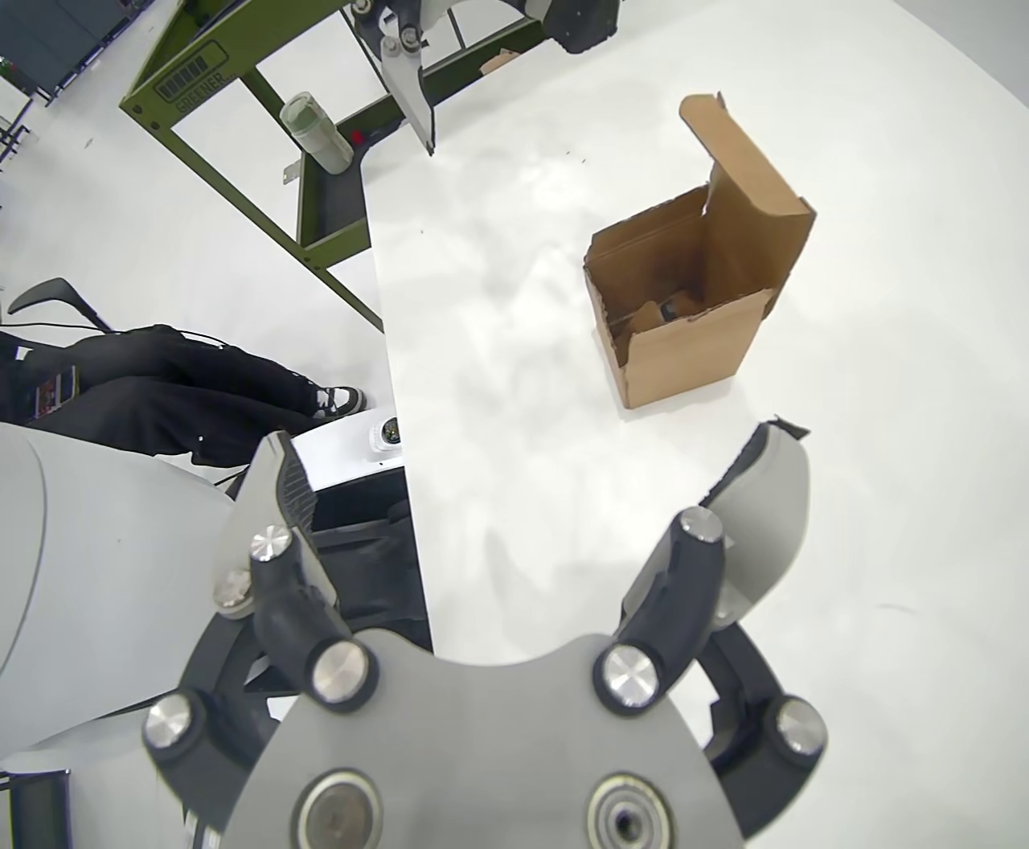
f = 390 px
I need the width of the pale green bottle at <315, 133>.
8.2cm
